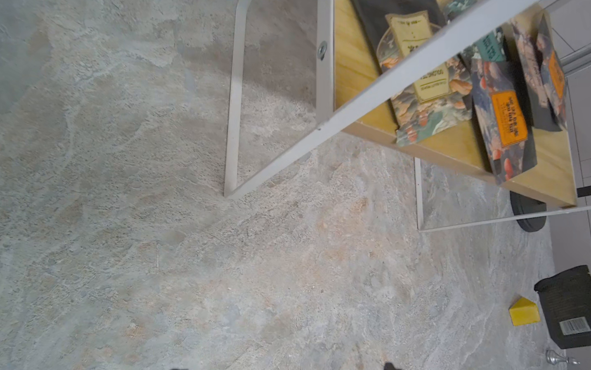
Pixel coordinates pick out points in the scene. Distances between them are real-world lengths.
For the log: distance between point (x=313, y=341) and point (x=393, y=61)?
about 0.242 metres
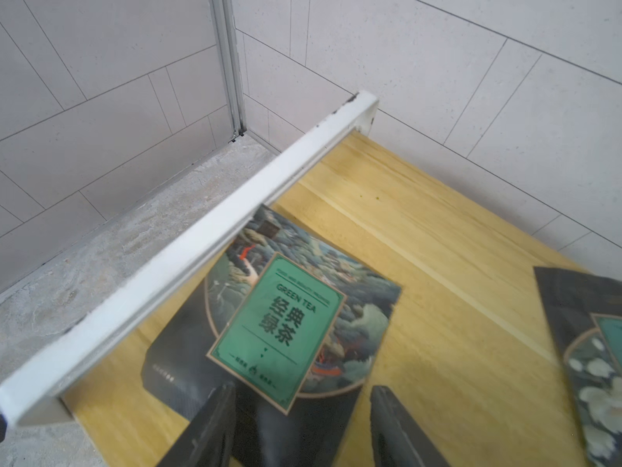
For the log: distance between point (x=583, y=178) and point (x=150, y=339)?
about 0.452 metres
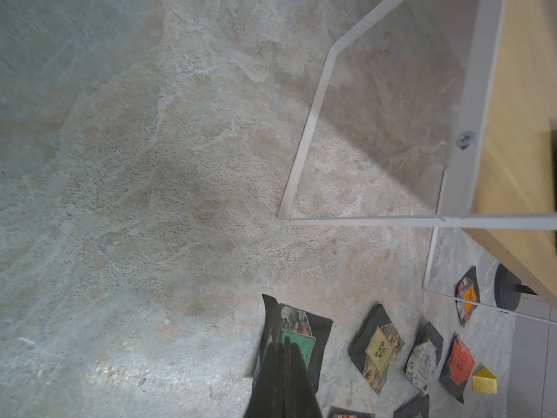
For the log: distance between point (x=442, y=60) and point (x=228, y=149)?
about 0.412 metres
